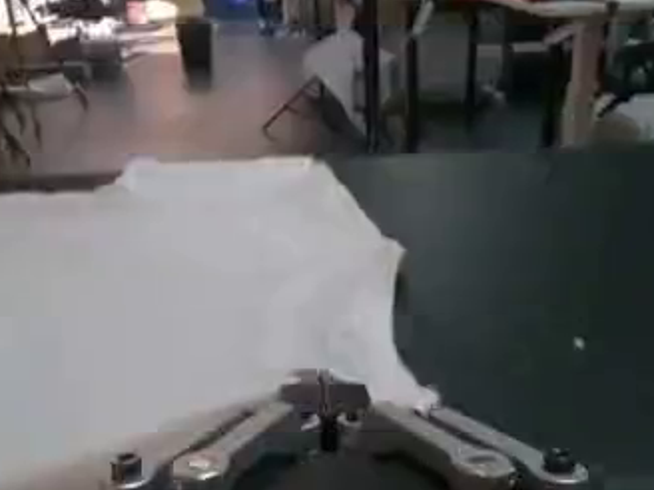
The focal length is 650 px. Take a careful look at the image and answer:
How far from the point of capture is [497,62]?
4.14m

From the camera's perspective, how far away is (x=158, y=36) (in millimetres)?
5855

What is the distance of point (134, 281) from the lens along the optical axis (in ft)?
1.48

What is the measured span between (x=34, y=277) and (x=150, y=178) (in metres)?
0.20

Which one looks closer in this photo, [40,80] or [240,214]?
[240,214]

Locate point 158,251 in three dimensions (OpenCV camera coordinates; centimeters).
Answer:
(-12.9, 0.5, 48.9)

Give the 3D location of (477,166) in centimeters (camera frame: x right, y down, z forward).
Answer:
(14.0, -7.4, 61.8)

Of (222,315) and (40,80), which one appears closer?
(222,315)

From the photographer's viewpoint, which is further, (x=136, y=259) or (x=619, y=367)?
(x=136, y=259)

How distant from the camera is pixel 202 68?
537.4 cm

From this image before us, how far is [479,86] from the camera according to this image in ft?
13.10

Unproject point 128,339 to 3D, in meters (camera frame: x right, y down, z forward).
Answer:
(-0.120, 0.057, 0.387)

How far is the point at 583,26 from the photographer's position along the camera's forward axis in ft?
5.16

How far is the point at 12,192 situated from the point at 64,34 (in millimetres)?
5303

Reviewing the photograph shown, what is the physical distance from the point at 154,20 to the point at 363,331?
6207 mm

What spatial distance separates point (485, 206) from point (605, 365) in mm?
212

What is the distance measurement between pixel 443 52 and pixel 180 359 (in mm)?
3935

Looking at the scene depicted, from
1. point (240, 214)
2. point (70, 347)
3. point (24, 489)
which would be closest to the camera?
point (24, 489)

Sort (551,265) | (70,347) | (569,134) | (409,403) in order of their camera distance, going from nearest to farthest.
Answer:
(409,403), (70,347), (551,265), (569,134)

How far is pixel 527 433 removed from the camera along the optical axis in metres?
0.31

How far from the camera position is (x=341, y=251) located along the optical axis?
47.2 cm

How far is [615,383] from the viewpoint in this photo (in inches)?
13.14

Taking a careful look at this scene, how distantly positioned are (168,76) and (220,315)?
5.18 meters
